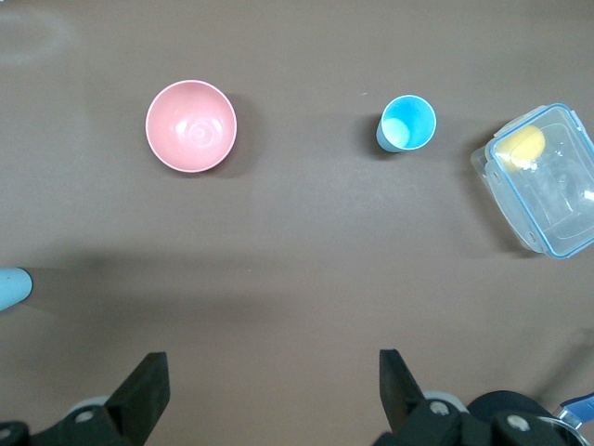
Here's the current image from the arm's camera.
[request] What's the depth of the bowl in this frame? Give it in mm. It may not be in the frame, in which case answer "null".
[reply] 566 millimeters
